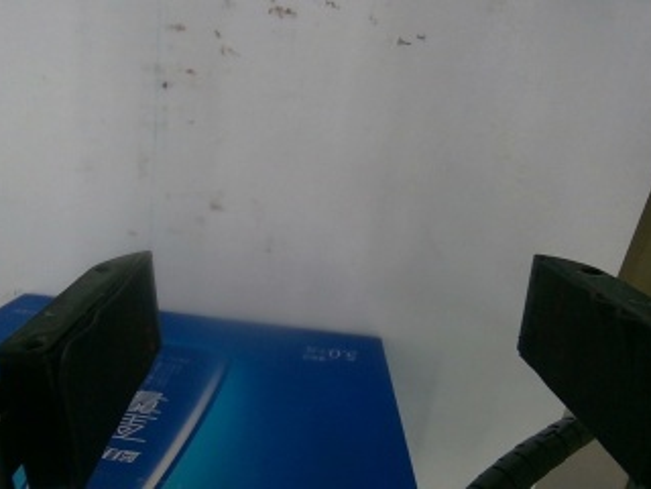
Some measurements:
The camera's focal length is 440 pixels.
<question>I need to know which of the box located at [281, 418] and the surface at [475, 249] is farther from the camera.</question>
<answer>the surface at [475, 249]</answer>
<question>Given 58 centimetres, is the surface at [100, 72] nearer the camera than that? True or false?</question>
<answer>true</answer>
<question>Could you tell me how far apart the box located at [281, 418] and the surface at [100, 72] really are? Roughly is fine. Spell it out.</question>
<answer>twenty-two centimetres</answer>
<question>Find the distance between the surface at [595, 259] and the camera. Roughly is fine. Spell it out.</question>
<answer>twenty-nine centimetres</answer>
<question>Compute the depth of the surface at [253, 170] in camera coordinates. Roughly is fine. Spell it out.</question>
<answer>twenty-six centimetres</answer>
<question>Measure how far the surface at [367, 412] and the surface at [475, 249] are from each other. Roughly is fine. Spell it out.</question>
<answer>twelve centimetres</answer>
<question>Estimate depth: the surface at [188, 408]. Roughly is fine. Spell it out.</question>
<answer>twenty-one centimetres</answer>
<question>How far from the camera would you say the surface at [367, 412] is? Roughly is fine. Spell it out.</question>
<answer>twenty-two centimetres</answer>
